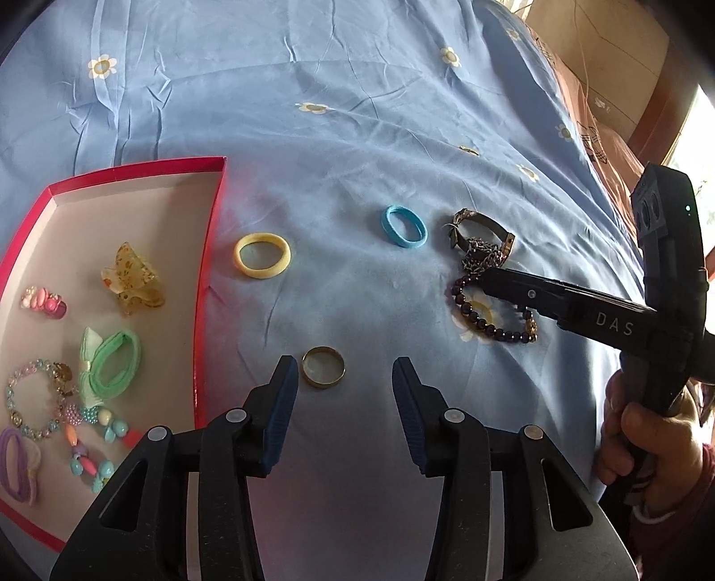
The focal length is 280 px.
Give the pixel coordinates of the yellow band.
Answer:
(262, 255)

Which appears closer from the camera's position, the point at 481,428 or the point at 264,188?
the point at 481,428

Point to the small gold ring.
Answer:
[323,367]

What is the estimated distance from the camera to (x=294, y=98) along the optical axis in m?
0.300

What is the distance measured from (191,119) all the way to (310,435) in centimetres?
35.2

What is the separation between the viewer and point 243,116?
25.8 centimetres

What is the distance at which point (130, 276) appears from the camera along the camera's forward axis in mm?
125

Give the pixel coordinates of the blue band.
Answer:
[403, 219]

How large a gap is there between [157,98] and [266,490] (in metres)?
0.435

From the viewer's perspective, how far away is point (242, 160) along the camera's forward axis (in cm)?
21.8

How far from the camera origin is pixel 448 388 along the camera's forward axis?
141 mm

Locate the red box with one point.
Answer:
(203,286)

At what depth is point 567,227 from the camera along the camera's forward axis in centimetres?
26.8

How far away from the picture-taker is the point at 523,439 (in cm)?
6.0

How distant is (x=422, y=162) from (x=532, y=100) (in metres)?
0.494

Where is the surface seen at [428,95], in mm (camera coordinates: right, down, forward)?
(143, -339, 365)

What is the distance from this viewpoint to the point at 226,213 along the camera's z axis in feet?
0.641

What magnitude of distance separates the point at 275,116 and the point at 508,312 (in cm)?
31.2

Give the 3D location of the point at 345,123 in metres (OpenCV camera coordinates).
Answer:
(0.000, -0.198, 0.277)

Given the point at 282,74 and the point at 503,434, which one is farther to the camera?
the point at 282,74

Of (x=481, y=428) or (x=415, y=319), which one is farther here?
(x=415, y=319)
